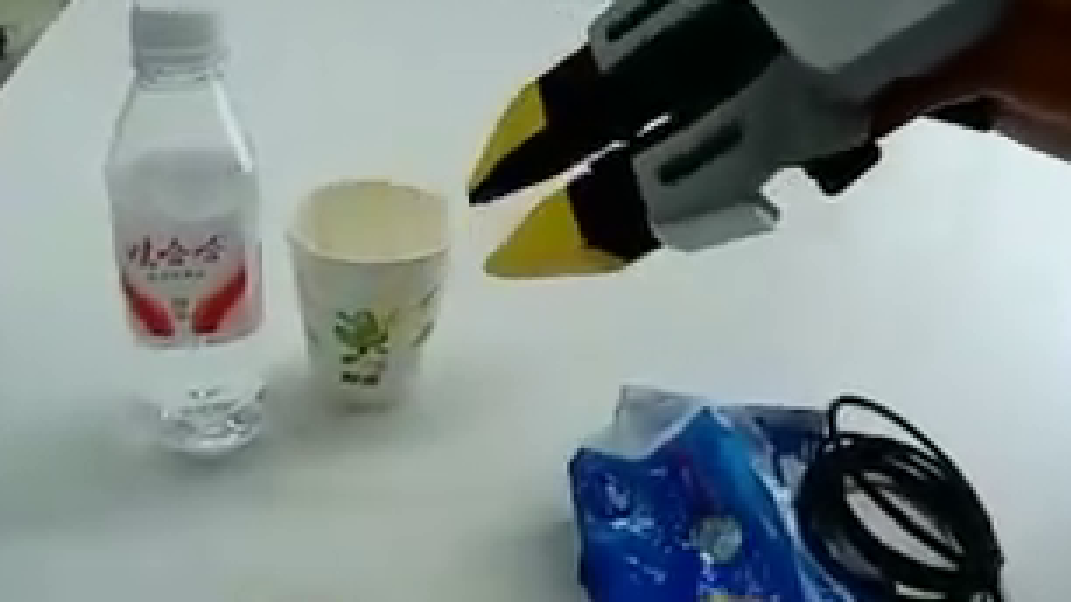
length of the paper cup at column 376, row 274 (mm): 96
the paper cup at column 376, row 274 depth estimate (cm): 27.3
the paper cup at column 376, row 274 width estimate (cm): 5.6
